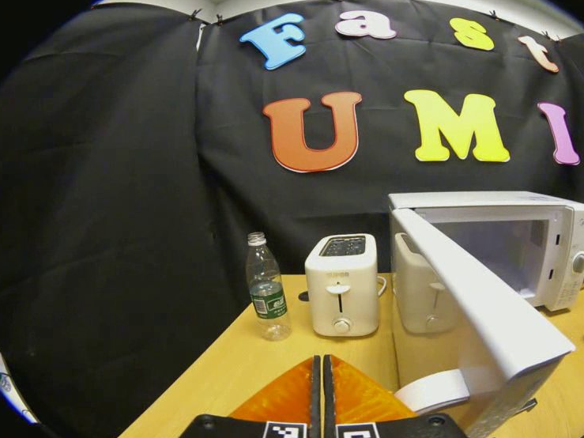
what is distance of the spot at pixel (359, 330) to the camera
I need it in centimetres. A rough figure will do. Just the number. 39
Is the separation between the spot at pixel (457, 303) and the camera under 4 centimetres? no
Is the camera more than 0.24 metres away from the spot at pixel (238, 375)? yes
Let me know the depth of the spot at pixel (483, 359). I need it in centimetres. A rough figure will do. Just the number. 6
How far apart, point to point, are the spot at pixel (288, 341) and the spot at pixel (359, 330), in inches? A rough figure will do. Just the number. 5
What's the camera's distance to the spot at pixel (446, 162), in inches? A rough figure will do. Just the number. 27
